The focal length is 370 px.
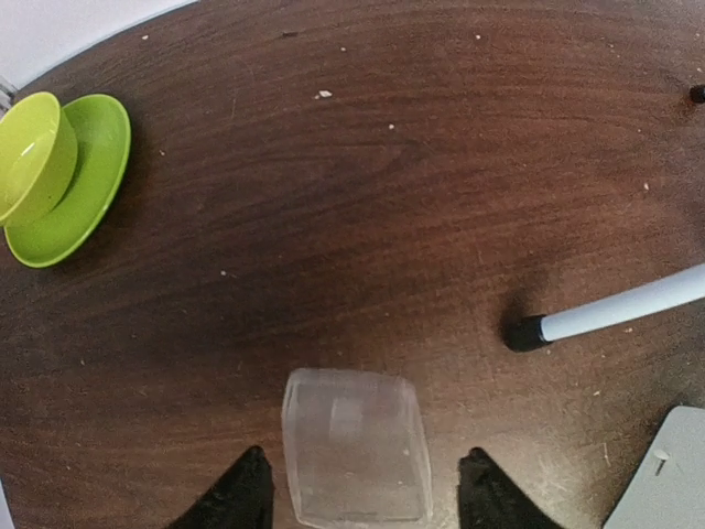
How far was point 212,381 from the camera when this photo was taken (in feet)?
0.672

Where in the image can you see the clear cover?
[354, 446]

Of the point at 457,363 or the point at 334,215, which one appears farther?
the point at 334,215

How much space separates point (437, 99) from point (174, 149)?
0.194 m

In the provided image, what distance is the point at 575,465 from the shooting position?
0.609ft

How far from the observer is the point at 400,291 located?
21.2 cm

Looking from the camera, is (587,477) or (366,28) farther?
(366,28)

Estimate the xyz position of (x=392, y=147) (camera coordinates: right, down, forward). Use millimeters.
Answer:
(20, -84, 231)

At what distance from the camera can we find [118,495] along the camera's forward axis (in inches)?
7.44

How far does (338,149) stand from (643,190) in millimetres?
230

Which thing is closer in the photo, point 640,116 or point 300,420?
point 300,420

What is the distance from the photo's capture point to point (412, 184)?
22.6 cm

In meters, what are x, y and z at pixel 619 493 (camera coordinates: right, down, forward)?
(0.173, 0.146, 0.179)

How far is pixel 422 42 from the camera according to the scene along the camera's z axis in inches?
9.89

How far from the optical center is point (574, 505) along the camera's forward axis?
7.07 inches

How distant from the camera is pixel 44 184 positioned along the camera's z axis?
0.627 feet

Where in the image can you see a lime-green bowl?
(33,155)

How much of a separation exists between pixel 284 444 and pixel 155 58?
33.4cm

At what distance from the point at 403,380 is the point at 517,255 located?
102mm
